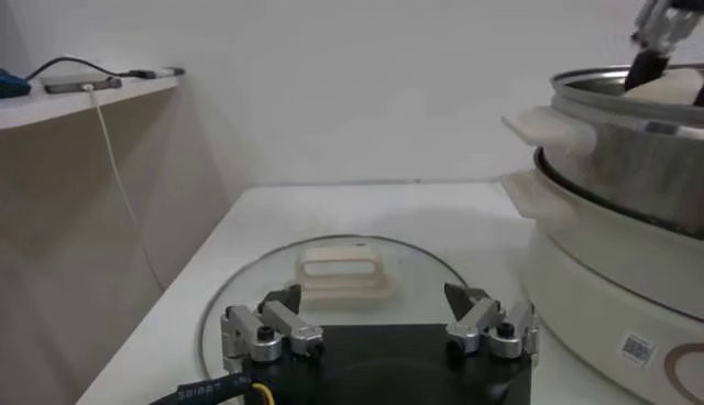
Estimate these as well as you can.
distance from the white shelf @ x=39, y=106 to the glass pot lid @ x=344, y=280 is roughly 14.2 in
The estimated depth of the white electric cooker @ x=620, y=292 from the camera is 10.1 in.
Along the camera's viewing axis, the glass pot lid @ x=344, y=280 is 14.6 in out.
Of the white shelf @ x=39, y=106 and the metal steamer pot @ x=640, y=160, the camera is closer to the metal steamer pot.
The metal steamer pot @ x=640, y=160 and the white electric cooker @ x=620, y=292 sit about 3.8 in from each other.
